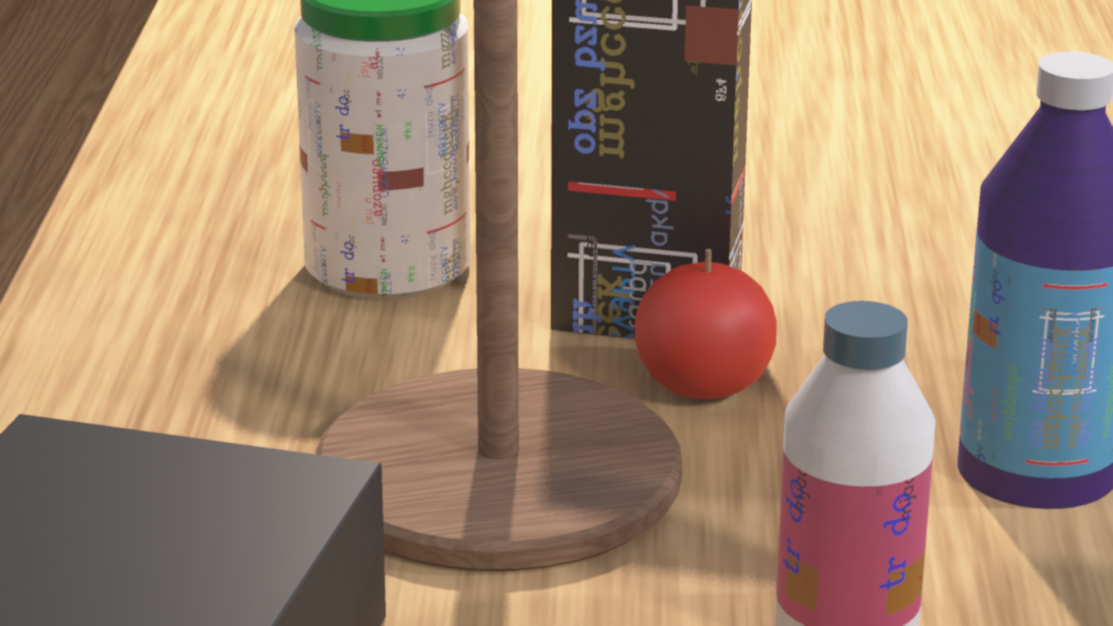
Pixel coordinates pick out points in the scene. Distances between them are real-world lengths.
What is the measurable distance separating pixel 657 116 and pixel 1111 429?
24.6 centimetres

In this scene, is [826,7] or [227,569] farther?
[826,7]

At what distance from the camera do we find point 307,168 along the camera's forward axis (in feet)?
4.05

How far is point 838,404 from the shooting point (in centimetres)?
93.1

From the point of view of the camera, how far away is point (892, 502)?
939mm

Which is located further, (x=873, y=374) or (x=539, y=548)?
(x=539, y=548)

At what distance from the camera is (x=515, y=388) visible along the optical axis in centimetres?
107.2

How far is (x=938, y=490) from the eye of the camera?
1.09 metres

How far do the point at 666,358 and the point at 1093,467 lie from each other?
0.624 feet

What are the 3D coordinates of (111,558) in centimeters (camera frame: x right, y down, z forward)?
(-15.6, 8.6, 90.7)

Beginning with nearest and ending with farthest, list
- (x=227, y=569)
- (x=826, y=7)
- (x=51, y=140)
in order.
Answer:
(x=227, y=569) < (x=826, y=7) < (x=51, y=140)

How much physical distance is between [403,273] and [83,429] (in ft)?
0.91

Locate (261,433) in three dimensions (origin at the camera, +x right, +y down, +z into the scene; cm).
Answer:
(-12.9, 5.3, 113.0)

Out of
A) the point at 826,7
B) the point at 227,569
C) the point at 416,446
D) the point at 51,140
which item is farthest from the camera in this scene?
the point at 51,140

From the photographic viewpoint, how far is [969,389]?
1.08 m

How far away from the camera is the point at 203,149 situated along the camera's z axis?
55.78 inches

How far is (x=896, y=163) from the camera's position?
1.40 metres

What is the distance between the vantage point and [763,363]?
1143 millimetres

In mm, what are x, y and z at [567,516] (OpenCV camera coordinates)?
(4, 82, 1041)

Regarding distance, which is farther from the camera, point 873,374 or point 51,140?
point 51,140

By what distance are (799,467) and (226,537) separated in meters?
0.21

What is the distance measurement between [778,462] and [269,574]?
0.29 meters

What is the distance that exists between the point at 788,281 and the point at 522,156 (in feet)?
0.67
